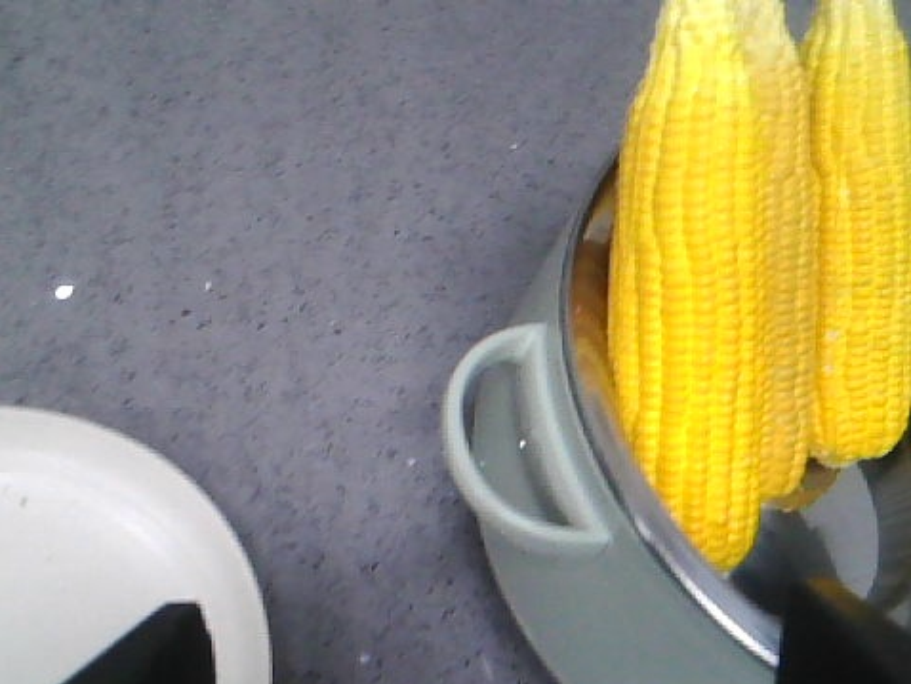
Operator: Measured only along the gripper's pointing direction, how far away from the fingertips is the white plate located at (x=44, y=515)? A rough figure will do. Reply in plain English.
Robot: Counting only the direction the gripper points, the white plate located at (x=44, y=515) is ahead of the jaw tips by 21 cm.
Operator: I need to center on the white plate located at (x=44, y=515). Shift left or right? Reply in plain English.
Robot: Aligning the TCP with the white plate located at (x=44, y=515) requires a shift to the left.
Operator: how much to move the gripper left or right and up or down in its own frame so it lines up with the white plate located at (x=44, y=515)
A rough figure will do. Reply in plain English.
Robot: The alignment correction needed for the white plate located at (x=44, y=515) in the tool frame is 16 cm to the left and 9 cm down.
